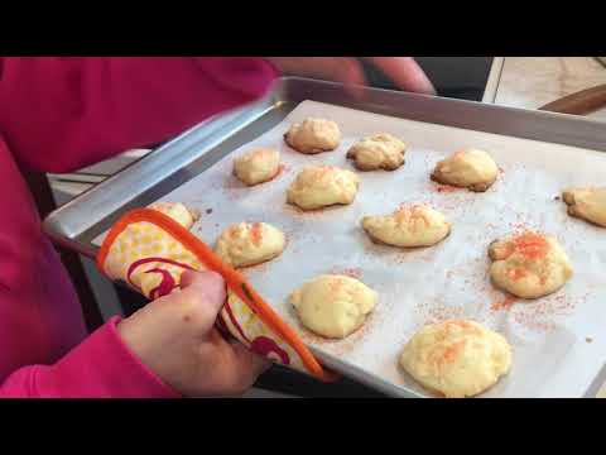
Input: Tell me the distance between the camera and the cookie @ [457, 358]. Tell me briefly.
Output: 56.9 centimeters from the camera.
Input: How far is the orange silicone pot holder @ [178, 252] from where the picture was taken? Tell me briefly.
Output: Somewhere near 60.0 centimeters.
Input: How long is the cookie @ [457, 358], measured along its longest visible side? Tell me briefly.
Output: It's about 6.7 centimeters long.
